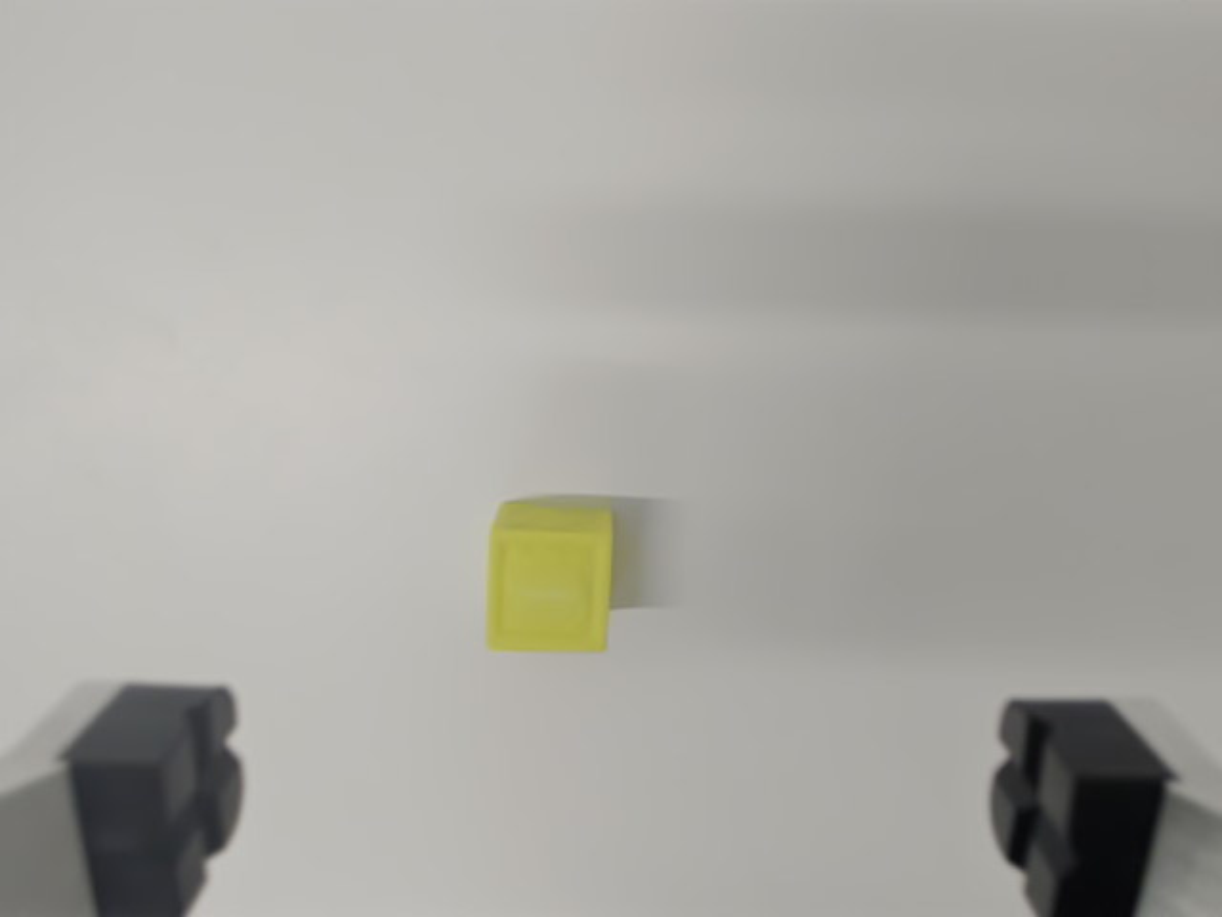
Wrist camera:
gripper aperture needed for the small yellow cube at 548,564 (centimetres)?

5.3

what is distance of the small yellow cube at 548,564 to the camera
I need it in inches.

16.6

